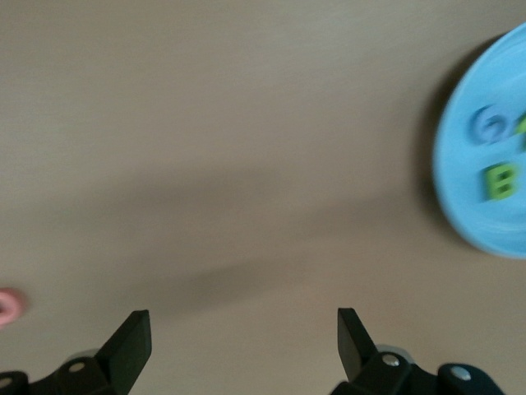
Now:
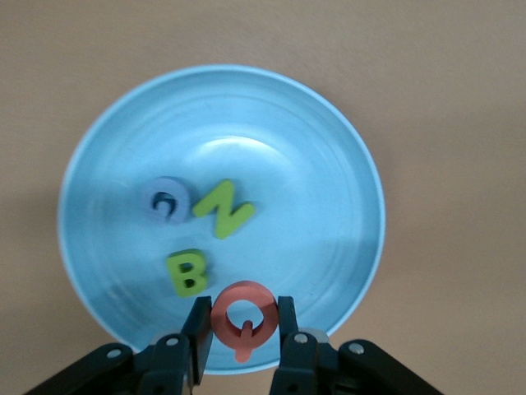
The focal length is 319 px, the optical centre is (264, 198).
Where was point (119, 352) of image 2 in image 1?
on the gripper
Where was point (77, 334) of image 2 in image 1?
[409, 237]
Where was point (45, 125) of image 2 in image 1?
[408, 72]
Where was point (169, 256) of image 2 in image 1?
[492, 167]
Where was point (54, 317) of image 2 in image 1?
[395, 224]
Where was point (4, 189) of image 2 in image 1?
[374, 125]
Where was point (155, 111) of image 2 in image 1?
[503, 50]
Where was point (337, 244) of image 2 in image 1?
out of view
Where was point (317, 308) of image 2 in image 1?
out of view
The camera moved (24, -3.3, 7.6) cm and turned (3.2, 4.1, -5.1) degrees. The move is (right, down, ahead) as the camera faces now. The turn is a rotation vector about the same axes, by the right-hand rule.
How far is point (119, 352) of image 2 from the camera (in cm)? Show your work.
In image 1: it moves with the camera, so can't triangulate
Depth ≈ 10.8 cm
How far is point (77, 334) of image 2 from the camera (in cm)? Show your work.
In image 1: (409, 237)
Lens distortion: small
With the camera's turn undone = (409, 237) rotated by (-3.2, -4.1, 5.1) degrees = (379, 265)
Disparity in x = 379 − 77 = 302 px
Pixels from centre = 379 − 264 = 115 px
Depth = (focal length × move right − pixels from centre × move ahead) ÷ disparity = (319 × 24 − 115 × 7.6) ÷ 302 = (7656 − 874) ÷ 302 = 6782 ÷ 302 = 22.5 cm
